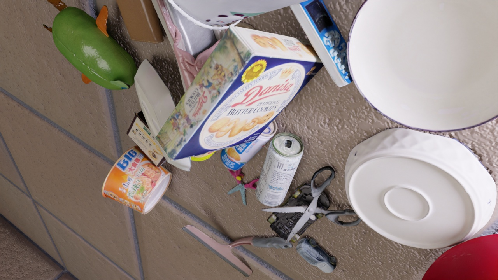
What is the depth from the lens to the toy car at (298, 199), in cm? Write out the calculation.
Edges: (277, 236), (323, 191)
True size across the line of sight ≈ 12.3 cm
Size in the image = √((323 - 277)² + (236 - 191)²) = 64 px
Focal length ≈ 360 px
Depth = focal length × true size / size in the image = 360 × 12.3 / 64 = 69.2 cm
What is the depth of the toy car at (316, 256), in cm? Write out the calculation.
Edges: (299, 240), (333, 270)
True size across the line of sight ≈ 9.5 cm
Size in the image = √((333 - 299)² + (270 - 240)²) = 45 px
Depth = focal length × true size / size in the image = 360 × 9.5 / 45 = 76.0 cm
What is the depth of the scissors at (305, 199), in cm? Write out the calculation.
Edges: (261, 210), (335, 171)
True size across the line of sight ≈ 14.6 cm
Size in the image = √((335 - 261)² + (210 - 171)²) = 84 px
Depth = focal length × true size / size in the image = 360 × 14.6 / 84 = 62.6 cm
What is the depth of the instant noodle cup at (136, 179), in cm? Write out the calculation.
Edges: (140, 150), (104, 197)
True size across the line of sight ≈ 14.8 cm
Size in the image = √((140 - 104)² + (197 - 150)²) = 59 px
Depth = focal length × true size / size in the image = 360 × 14.8 / 59 = 90.3 cm
